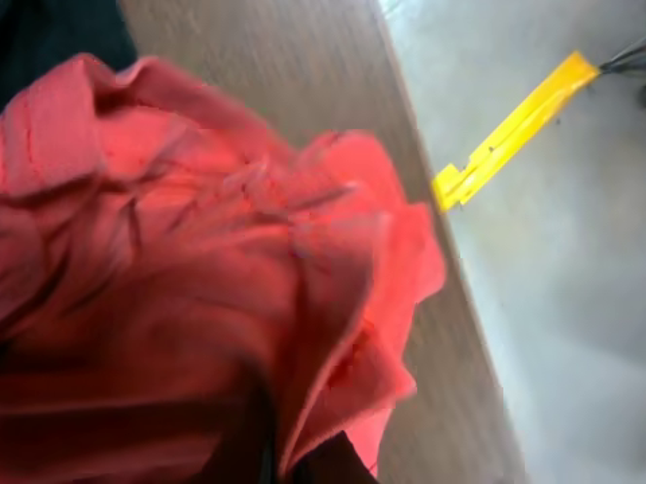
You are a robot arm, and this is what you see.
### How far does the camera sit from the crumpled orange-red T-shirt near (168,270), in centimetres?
10.4 centimetres

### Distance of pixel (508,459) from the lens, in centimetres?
18.6 centimetres

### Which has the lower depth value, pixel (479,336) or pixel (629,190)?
pixel (479,336)

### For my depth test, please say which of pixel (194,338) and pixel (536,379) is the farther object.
pixel (536,379)

